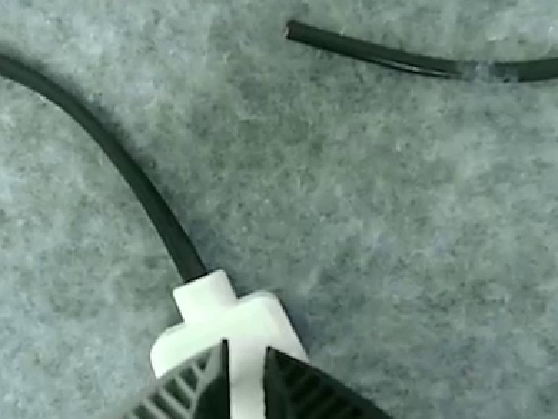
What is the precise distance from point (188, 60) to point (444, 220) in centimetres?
6.0

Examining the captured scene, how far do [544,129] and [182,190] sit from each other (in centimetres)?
7.4

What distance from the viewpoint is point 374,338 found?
13.6cm

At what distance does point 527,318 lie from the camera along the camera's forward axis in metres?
0.137

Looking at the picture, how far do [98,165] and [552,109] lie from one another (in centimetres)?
9.1

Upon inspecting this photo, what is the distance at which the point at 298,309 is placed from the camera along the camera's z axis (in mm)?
135

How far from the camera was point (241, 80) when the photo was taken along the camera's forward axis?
0.421 ft

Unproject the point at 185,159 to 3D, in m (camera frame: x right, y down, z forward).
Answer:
(-0.019, -0.010, 0.130)

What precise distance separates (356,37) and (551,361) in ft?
0.264

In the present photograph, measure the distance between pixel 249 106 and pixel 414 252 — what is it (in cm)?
4.5

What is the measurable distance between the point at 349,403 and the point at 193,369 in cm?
2.9

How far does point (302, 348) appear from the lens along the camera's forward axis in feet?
0.430

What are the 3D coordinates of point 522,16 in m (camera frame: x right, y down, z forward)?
(0.047, -0.037, 0.128)

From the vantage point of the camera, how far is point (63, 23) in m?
0.126

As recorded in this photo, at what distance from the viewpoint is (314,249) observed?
13.3 cm

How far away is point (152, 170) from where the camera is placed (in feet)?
0.428

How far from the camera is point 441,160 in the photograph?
5.17 inches

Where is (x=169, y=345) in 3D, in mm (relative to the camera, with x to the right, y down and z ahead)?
(-22, 27, 129)
